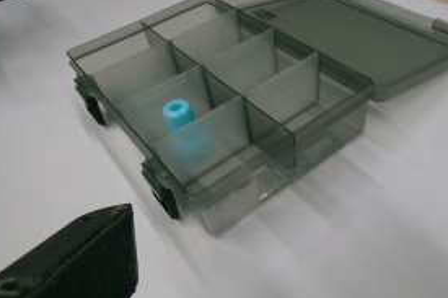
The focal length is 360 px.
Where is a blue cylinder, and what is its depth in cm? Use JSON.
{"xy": [178, 114], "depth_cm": 21.5}
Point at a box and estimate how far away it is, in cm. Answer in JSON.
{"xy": [254, 196], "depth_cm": 20.2}
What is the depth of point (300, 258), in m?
0.19
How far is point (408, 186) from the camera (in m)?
0.21
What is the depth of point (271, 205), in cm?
21.5
